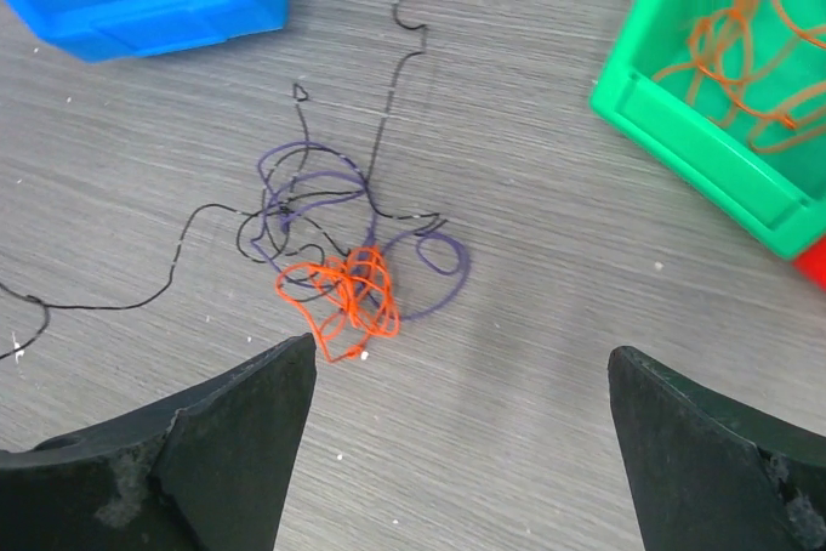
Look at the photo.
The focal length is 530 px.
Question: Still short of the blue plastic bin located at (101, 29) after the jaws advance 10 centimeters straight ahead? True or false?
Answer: true

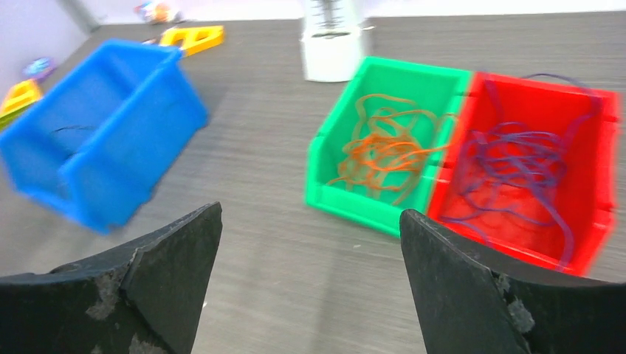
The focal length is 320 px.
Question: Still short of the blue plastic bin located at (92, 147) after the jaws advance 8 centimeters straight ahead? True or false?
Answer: true

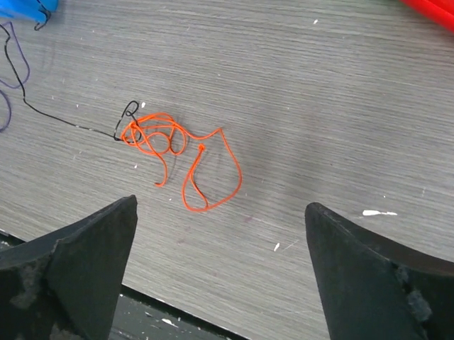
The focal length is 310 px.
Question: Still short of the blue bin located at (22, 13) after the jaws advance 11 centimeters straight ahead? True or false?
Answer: true

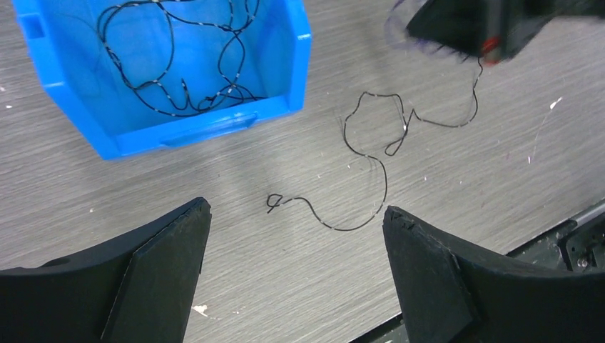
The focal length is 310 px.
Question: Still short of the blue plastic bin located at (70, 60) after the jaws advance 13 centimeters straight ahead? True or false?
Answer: false

